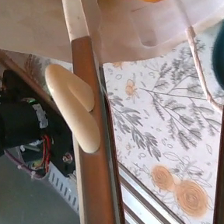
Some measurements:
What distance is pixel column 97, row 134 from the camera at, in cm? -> around 8.0 cm
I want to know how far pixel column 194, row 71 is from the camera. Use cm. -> around 27.8 cm
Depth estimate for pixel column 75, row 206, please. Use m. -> around 0.449 m
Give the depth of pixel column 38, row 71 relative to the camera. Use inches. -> around 18.5 in
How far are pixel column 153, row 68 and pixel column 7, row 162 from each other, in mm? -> around 385 mm
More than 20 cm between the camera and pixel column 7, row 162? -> yep
